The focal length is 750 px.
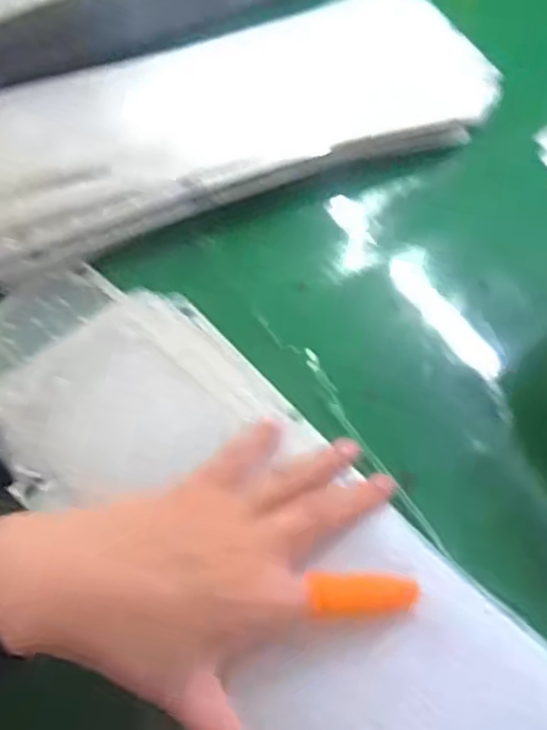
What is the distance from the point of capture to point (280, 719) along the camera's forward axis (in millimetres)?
325

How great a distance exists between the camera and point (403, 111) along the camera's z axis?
1.772ft

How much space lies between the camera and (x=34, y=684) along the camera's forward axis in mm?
477

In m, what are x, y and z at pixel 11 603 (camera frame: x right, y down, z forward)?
(-0.097, 0.090, 0.297)

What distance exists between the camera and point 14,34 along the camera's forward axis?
22.03 inches

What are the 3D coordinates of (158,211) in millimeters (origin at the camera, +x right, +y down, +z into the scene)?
(-71, -98, 482)

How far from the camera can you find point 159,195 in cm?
48.2

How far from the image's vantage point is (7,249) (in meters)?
0.472

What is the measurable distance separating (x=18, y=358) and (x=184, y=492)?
0.169 m

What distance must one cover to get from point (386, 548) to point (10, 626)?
0.168 metres

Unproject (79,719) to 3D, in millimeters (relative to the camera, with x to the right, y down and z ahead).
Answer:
(-118, 223, 489)

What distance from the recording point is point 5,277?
18.74 inches

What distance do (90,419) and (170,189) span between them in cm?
15.9

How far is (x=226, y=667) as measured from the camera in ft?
1.079

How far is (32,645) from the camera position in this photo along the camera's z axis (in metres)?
0.301

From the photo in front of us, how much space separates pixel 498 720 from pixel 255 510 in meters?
0.141
